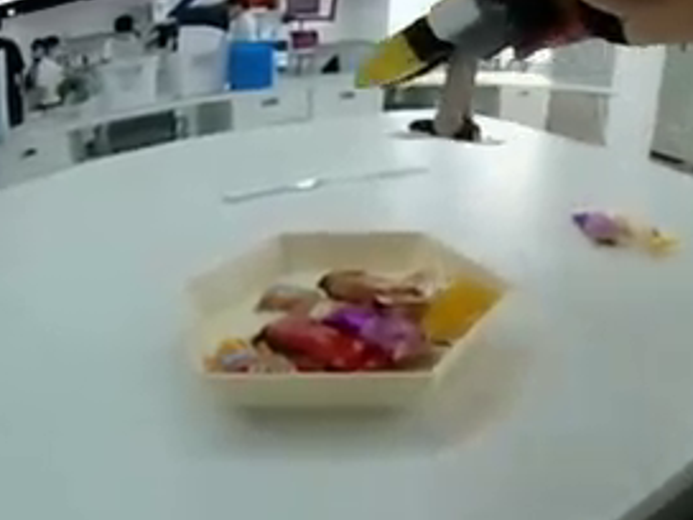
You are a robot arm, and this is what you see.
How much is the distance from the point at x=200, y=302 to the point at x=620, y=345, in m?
0.282 metres
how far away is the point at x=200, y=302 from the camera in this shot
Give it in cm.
36.0 centimetres
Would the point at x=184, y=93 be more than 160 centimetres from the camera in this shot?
Yes
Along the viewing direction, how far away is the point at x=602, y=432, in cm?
23.7 centimetres
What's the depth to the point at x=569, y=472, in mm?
215 millimetres
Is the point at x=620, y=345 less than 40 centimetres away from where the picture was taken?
Yes
